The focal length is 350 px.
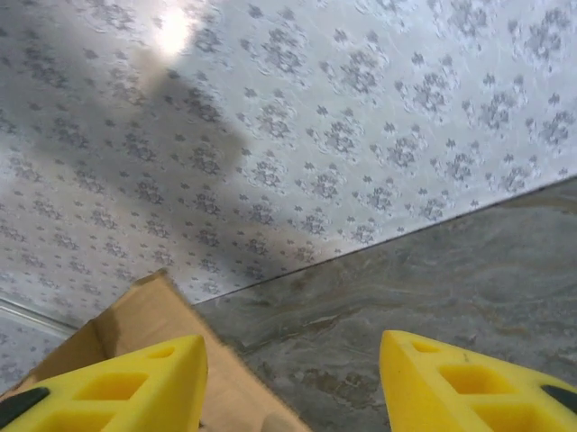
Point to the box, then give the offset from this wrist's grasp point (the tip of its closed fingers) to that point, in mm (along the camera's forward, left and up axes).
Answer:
(135, 315), offset (106, 89, -21)

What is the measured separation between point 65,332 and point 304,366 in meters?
0.672

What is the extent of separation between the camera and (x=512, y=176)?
0.487 meters

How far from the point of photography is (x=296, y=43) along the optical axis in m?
0.362

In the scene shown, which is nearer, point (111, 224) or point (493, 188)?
point (493, 188)

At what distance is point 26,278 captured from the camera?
0.733 m

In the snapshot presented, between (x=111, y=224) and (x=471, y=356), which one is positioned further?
(x=111, y=224)

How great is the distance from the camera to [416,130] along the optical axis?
0.435m

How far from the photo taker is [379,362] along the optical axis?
48.8cm

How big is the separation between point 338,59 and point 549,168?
33.4 cm

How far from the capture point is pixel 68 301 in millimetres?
805

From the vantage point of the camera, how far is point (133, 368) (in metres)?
0.072

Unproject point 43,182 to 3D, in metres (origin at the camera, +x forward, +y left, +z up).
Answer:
(0.520, 0.367, 0.051)

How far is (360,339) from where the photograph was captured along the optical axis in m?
0.523

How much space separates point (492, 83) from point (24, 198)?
2.206 ft

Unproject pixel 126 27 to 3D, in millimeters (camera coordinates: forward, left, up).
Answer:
(353, 165, 192)

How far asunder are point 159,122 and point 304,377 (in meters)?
0.422

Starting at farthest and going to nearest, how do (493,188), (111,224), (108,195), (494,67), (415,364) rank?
(111,224), (108,195), (493,188), (494,67), (415,364)
